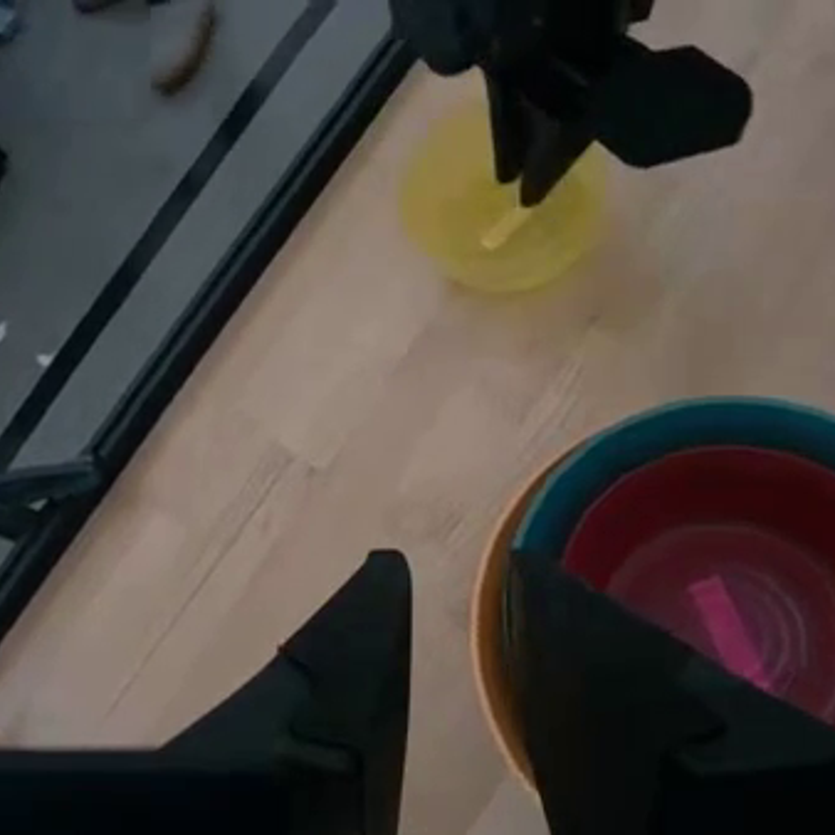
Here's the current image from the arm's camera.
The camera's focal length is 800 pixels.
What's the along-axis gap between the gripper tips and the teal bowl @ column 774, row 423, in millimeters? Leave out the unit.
176
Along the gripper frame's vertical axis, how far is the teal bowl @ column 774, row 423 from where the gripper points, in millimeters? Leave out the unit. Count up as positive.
-32
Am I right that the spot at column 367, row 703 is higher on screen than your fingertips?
No
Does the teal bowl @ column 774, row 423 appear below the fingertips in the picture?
No
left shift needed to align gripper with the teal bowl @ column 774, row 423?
No
